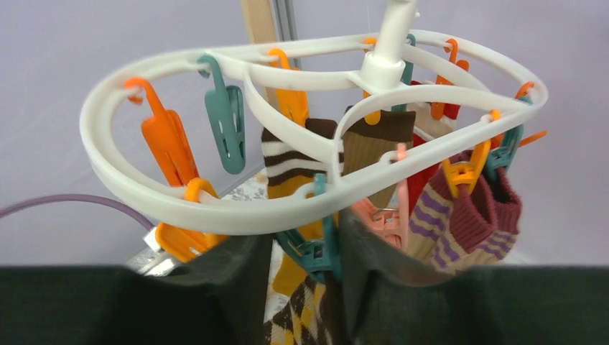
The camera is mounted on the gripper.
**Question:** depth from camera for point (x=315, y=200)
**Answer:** It's 11.9 cm away.

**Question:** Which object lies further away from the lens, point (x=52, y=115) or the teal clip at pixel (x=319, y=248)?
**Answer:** The more distant is point (x=52, y=115).

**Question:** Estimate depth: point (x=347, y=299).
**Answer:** About 11.3 cm.

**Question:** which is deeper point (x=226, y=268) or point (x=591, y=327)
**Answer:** Point (x=226, y=268), I'd say.

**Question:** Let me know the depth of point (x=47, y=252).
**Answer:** Approximately 58.5 cm.

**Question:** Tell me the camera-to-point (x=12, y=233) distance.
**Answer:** Point (x=12, y=233) sits about 52.9 cm away.

